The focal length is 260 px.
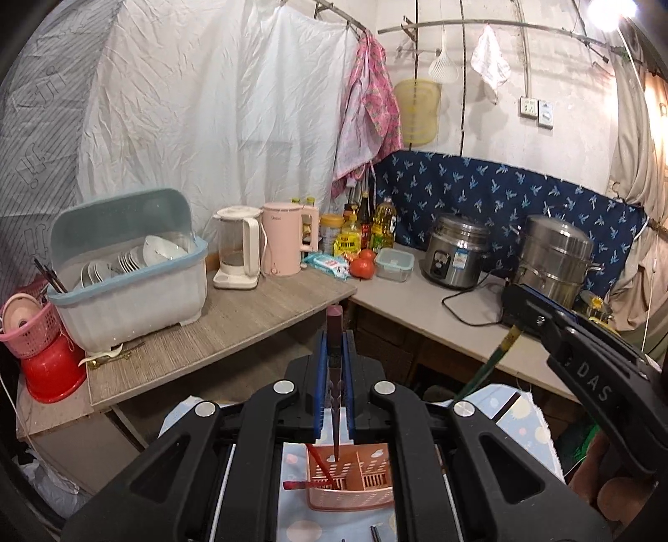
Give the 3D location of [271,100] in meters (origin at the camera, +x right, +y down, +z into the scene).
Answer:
(-0.233, -0.636, 0.784)

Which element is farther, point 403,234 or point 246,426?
point 403,234

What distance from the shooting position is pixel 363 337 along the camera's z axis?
1.006 m

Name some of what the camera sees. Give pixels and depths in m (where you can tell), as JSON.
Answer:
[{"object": "pink utensil caddy", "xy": [351, 480], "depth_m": 0.259}, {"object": "tapered maroon chopstick", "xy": [335, 375]}, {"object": "dotted pale-blue cloth", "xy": [521, 420], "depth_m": 0.364}]

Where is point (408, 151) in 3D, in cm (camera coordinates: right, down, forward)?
(36.9, -59.7, 115.1)

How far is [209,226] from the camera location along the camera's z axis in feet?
2.542

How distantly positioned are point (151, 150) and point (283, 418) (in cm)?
77.0

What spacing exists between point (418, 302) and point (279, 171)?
2.330 ft

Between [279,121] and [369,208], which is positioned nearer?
[279,121]

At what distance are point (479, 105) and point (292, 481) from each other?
1.509 meters

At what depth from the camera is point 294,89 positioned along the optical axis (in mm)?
829

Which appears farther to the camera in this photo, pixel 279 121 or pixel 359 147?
pixel 359 147

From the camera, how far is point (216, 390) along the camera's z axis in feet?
2.448

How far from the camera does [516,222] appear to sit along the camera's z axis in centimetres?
91.0

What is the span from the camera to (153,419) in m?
0.445

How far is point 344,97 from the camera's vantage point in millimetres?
1025

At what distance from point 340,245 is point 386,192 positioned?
0.509 m

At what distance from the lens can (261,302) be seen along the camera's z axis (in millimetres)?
687
